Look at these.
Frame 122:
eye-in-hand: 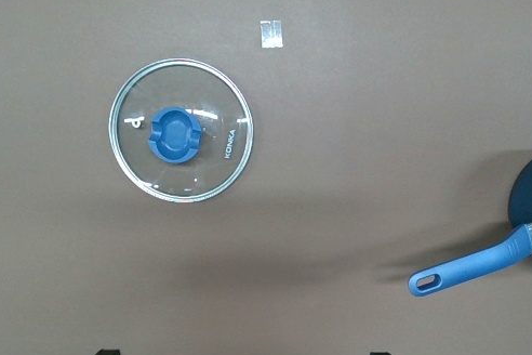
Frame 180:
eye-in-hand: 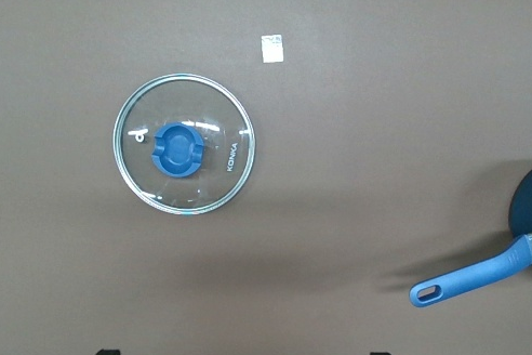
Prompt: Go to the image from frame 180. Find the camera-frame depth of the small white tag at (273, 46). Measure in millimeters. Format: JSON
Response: {"value_mm": 500}

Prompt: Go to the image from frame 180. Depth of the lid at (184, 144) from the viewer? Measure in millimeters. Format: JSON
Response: {"value_mm": 472}

